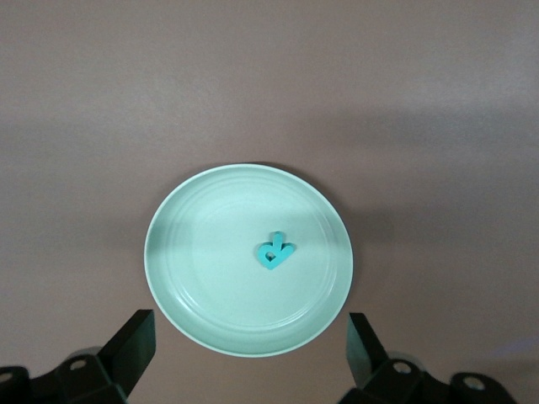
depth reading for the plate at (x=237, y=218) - 321 millimetres
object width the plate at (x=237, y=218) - 199 millimetres
